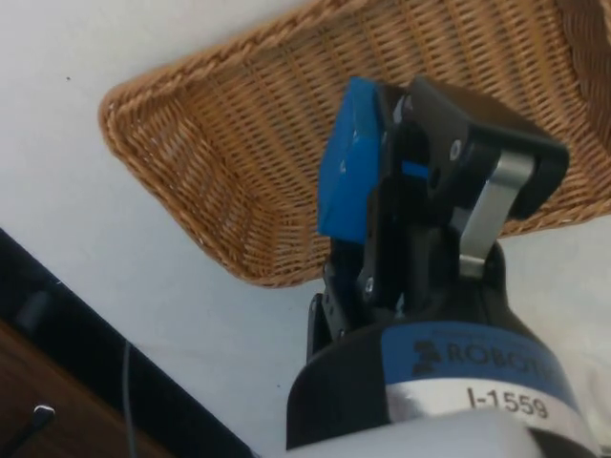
the wicker basket at 230,143 camera depth	16 inches.
the surface at 94,376 distance from lens	33 inches.
true distance the surface at 88,113 to the wicker basket at 230,143	4 inches.
the surface at 246,402 depth from viewpoint	28 inches.
the surface at 220,152 depth value	17 inches.
